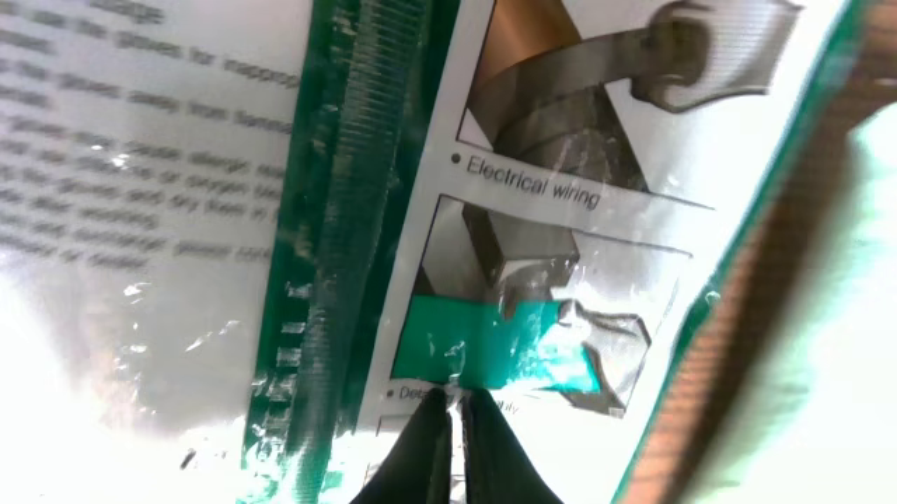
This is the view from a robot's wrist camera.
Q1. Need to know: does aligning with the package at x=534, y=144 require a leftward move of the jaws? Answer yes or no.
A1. no

